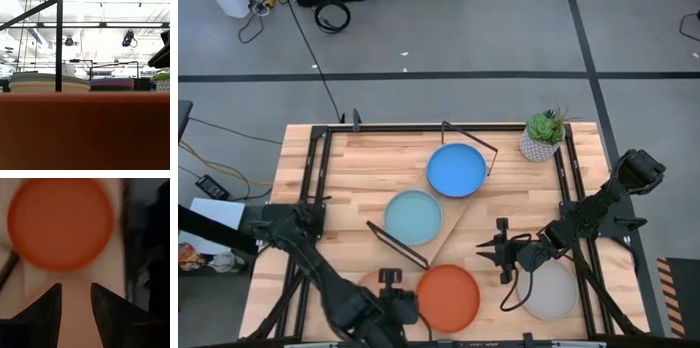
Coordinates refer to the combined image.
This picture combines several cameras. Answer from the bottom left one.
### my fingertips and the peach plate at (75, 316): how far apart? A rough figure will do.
The peach plate at (75, 316) sits 0.20 metres from the gripper's fingertips.

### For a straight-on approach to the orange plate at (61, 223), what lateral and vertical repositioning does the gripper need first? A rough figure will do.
In the plane normal to the approach direction, the tool must move to align with the orange plate at (61, 223) by 0.02 metres left and 0.03 metres up.

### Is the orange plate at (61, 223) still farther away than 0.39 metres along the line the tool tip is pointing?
No.

